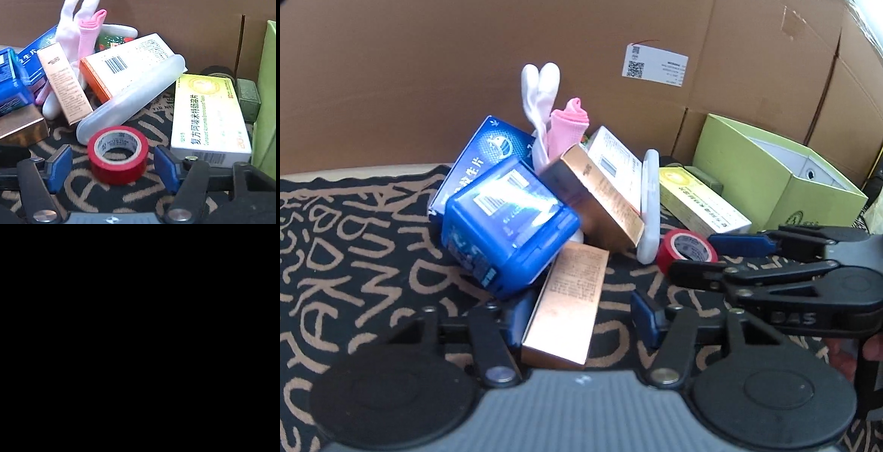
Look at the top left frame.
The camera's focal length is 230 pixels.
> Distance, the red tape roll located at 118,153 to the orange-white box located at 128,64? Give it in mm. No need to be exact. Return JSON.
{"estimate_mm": 105}
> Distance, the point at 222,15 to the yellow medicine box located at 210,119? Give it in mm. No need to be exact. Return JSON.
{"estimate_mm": 136}
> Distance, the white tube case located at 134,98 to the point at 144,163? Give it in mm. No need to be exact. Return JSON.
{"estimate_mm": 67}
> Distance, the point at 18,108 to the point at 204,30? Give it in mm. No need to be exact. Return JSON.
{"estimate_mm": 230}
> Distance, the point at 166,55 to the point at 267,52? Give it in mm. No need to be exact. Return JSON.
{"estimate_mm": 122}
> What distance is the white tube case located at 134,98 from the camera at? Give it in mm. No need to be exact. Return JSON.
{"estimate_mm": 208}
